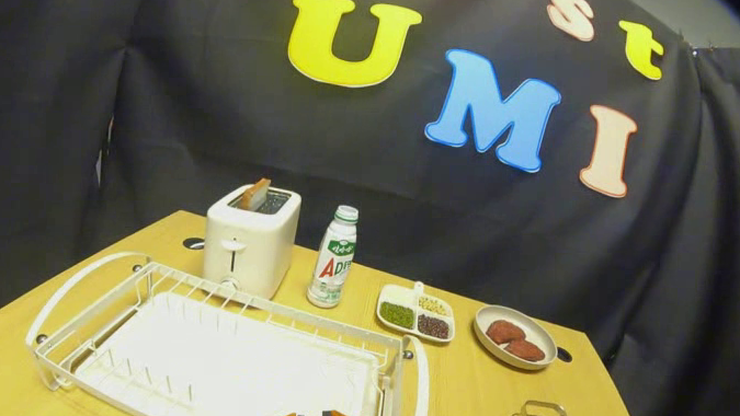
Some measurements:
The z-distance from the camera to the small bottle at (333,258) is 56.2 cm.
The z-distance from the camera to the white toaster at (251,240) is 49.6 cm.
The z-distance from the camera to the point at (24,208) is 57.5 cm.
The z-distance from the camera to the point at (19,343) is 26.7 cm.
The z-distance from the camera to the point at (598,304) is 95.6 cm.
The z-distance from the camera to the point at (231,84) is 84.2 cm.
